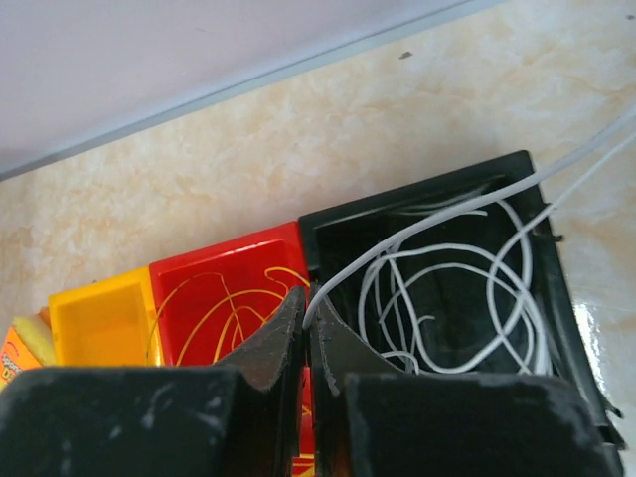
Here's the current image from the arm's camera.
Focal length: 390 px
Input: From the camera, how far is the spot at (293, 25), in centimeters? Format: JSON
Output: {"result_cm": 28.3}
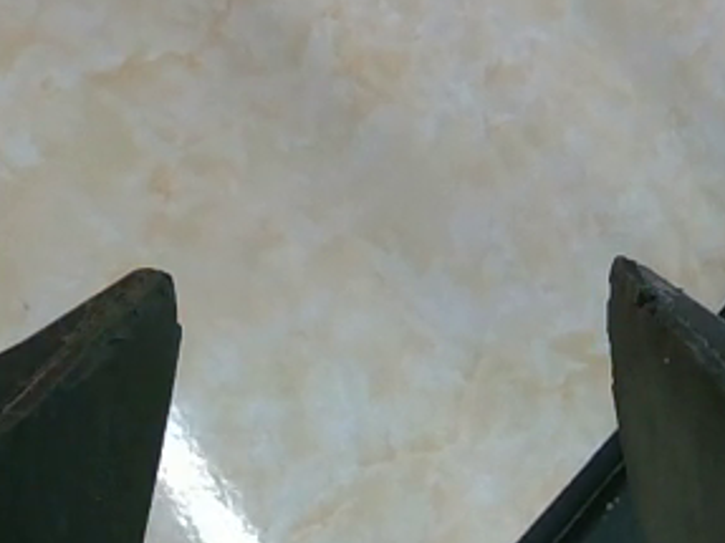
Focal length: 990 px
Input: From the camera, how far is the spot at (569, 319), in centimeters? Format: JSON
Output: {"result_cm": 48.7}
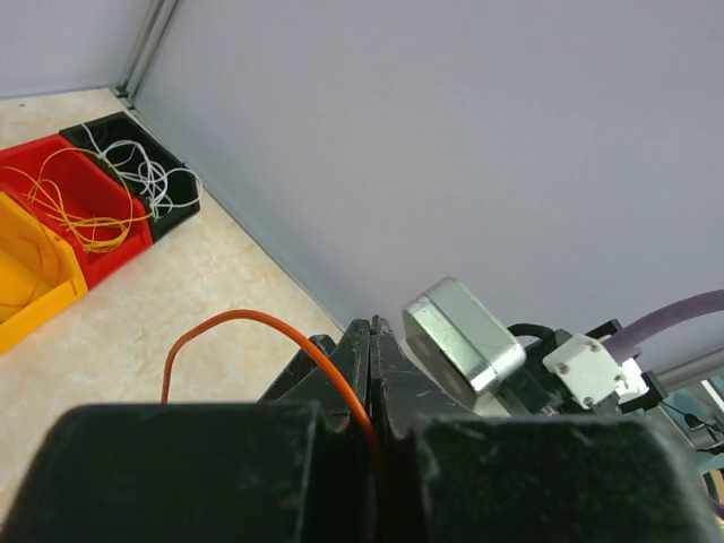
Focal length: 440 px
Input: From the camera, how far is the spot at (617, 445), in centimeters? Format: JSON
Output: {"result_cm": 3.2}
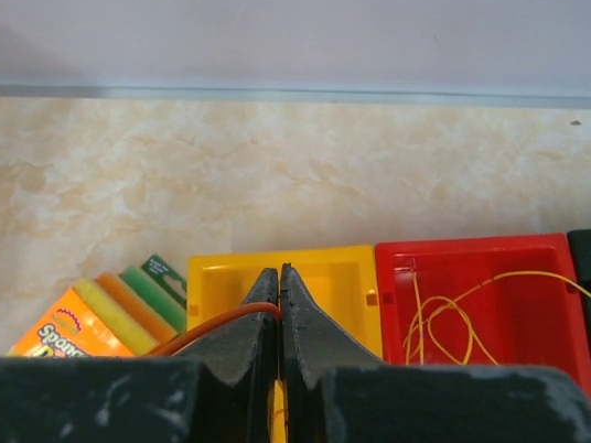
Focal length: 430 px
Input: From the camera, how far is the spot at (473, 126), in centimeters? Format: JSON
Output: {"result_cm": 37.3}
